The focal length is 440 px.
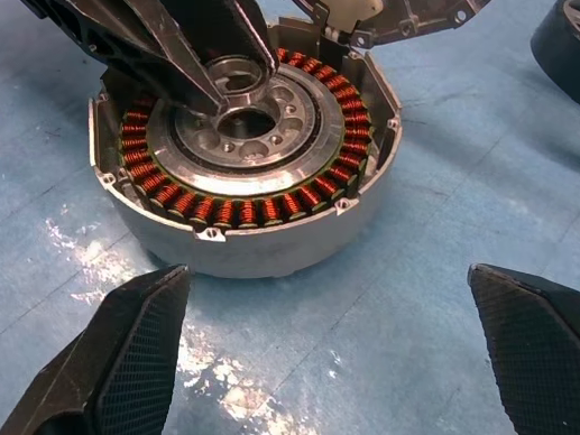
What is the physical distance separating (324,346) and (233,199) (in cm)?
5.1

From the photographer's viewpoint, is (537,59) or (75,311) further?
(537,59)

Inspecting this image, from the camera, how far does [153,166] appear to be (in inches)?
5.16

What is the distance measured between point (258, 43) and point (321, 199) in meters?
0.056

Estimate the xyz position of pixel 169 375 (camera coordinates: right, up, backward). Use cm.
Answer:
(-2.4, -3.2, -8.8)

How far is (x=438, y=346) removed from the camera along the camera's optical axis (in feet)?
0.434

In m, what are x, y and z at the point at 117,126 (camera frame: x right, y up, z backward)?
(-0.056, 0.030, -0.144)

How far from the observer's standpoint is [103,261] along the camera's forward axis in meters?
0.147

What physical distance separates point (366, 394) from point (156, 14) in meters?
0.121

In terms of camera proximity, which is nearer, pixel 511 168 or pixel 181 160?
pixel 181 160

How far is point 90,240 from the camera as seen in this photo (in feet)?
0.494

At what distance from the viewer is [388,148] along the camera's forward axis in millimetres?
136

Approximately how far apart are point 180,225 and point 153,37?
0.053m

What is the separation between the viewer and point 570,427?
0.068 m

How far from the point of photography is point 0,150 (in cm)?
16.8

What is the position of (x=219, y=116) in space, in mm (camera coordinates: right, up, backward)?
(-22, 32, -140)

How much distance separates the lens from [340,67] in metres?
0.158

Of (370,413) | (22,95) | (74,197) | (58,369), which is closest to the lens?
(58,369)

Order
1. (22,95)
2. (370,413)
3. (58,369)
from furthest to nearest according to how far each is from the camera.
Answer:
(22,95), (370,413), (58,369)

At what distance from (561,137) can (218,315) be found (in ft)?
0.514

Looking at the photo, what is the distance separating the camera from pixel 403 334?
0.439ft

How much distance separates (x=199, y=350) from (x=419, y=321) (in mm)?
67

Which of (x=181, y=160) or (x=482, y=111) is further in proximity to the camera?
(x=482, y=111)
